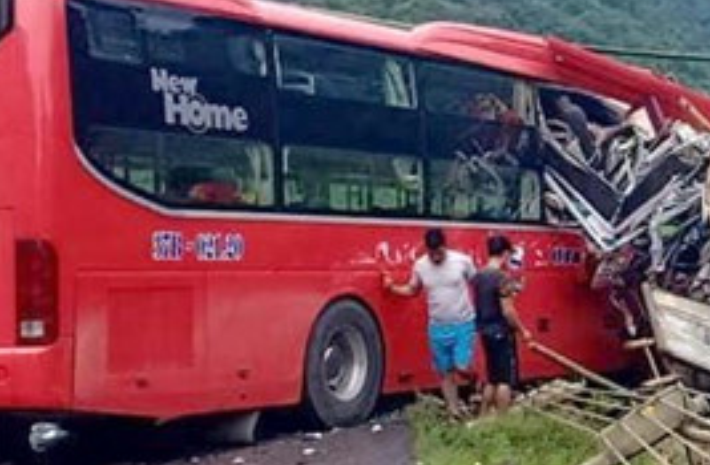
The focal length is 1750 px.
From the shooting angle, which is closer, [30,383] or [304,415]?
[30,383]

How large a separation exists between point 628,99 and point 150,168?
5620 millimetres

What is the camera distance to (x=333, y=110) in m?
12.5

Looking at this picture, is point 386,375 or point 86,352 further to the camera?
point 386,375

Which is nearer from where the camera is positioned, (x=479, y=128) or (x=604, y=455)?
(x=604, y=455)

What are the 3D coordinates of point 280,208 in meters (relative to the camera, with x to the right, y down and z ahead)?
(-0.50, -0.16, 11.95)

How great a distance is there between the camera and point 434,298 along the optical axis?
498 inches

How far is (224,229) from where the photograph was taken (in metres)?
11.4

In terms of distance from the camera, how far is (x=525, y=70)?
14.6 meters

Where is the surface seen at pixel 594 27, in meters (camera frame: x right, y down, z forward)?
(8.58, -7.36, 62.08)

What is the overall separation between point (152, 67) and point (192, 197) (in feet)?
2.89

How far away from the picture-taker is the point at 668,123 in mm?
14520

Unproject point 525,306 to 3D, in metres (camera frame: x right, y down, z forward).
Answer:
(1.44, 0.63, 14.76)

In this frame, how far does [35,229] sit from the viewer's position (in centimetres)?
1002

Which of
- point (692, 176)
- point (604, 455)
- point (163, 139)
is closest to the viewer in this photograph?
point (604, 455)

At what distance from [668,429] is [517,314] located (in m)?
5.63

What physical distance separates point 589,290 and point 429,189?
264 cm

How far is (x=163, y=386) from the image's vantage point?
1094 centimetres

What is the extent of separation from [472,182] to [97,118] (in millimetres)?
4464

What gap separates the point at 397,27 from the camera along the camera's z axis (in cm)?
1359

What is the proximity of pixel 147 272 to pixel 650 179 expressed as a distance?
15.7ft

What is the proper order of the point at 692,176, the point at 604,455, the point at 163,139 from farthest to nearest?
the point at 692,176 > the point at 163,139 > the point at 604,455

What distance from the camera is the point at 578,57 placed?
48.9ft
